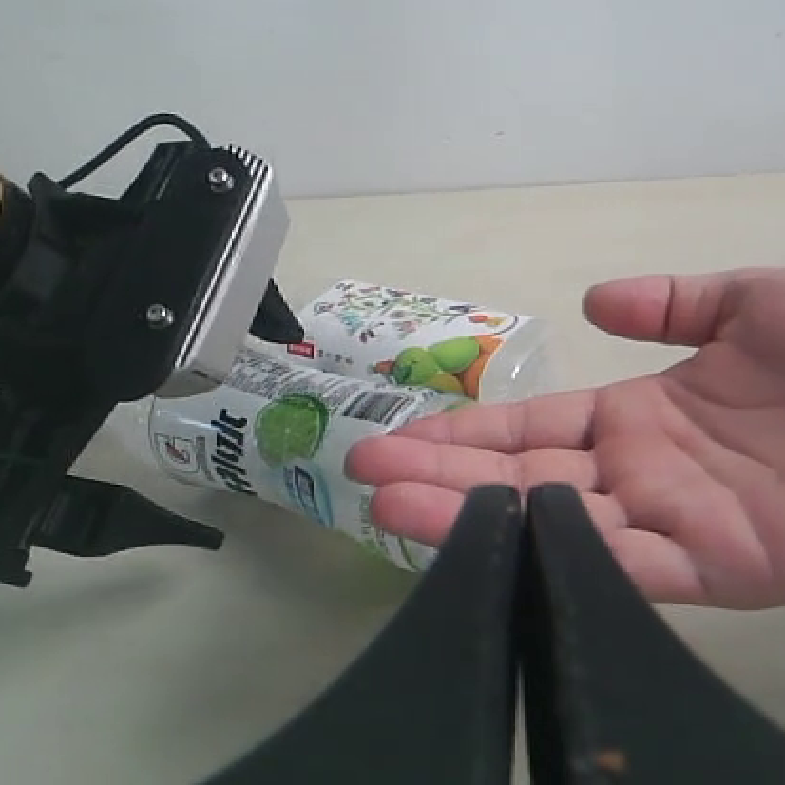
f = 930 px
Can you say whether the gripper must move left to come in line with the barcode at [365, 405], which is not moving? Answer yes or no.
Yes.
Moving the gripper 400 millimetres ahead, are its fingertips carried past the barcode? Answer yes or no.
Yes.
